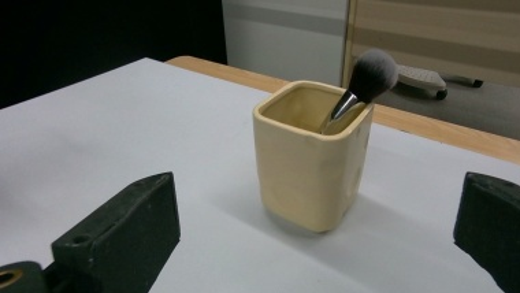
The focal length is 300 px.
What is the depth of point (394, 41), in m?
1.344
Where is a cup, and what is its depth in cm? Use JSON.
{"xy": [308, 160], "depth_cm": 22.0}
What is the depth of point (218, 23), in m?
1.580
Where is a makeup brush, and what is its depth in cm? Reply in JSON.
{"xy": [374, 78], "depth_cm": 22.4}
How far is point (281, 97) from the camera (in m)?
0.262
